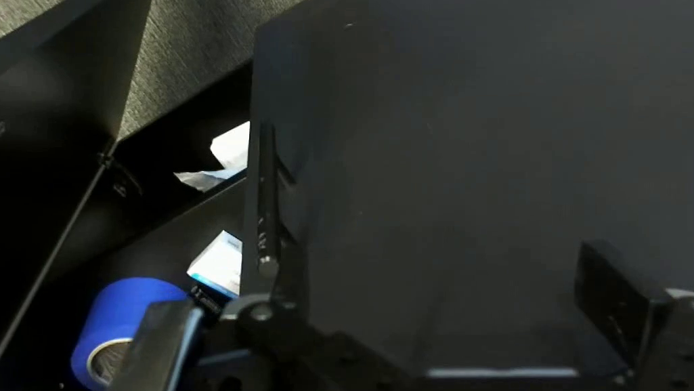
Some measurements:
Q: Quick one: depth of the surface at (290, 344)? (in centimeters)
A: 9.9 centimeters
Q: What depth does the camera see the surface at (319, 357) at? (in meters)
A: 0.091 meters
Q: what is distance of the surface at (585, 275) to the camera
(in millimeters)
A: 156 millimeters
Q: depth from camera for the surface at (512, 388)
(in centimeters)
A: 9.1 centimeters
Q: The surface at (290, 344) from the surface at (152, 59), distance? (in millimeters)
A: 888 millimeters
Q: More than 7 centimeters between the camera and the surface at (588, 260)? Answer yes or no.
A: yes
